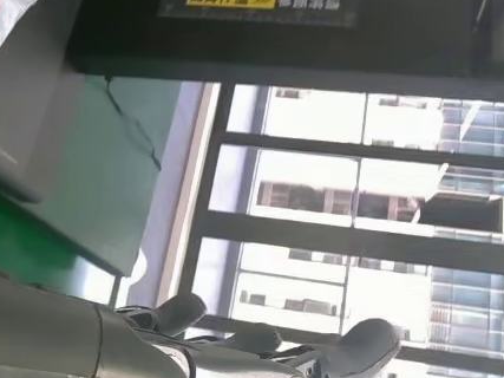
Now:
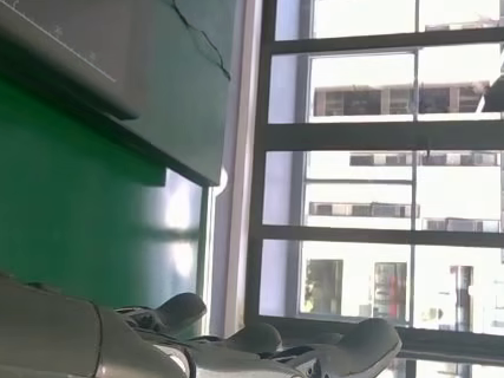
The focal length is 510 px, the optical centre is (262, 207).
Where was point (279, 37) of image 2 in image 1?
[230, 127]
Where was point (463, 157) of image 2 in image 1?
[396, 265]
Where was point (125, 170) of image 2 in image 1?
[31, 249]
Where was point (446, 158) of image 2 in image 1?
[380, 264]
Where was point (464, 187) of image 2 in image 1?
[395, 292]
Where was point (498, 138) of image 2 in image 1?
[428, 254]
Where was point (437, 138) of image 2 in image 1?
[370, 247]
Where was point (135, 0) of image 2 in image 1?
[58, 84]
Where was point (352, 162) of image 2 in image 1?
[290, 255]
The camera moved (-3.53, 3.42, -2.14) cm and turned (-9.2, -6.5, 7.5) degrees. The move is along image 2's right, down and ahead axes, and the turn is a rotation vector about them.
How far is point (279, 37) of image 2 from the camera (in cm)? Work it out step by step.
Same point in image 1: (230, 127)
Lens distortion: small
Without the rotation = (230, 127) rotated by (9.2, 6.5, -7.5) degrees = (272, 42)
Shift in x = 272 - 279 = -7 px, too small to triangulate
Depth by eye ≈ 336.4 cm
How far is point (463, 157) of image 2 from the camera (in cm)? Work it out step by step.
Same point in image 1: (396, 265)
Lens distortion: small
Without the rotation = (396, 265) rotated by (9.2, 6.5, -7.5) degrees = (461, 161)
Shift in y = 161 - 157 = 4 px, too small to triangulate
Depth by eye ≈ 281.0 cm
